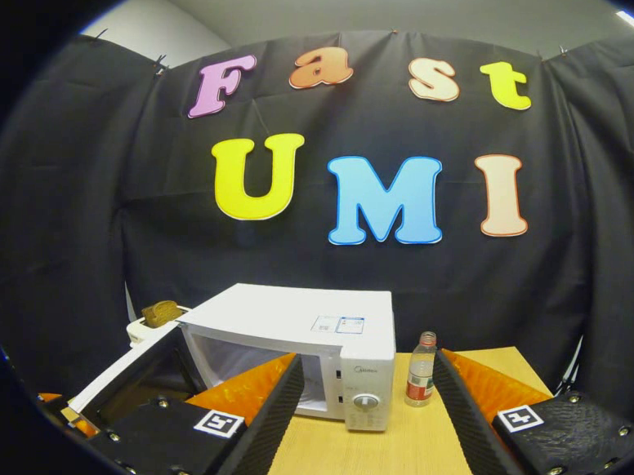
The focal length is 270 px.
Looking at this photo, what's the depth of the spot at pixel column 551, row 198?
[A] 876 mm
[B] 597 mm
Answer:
B
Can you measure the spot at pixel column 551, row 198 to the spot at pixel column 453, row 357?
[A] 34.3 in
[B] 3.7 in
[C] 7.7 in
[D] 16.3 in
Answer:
A
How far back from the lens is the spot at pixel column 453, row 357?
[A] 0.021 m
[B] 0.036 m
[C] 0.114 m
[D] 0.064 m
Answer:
C
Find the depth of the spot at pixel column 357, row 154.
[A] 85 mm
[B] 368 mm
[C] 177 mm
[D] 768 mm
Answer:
D
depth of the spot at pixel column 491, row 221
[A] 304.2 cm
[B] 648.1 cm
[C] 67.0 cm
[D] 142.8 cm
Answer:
C
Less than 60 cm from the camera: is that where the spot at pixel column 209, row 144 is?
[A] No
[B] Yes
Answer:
A
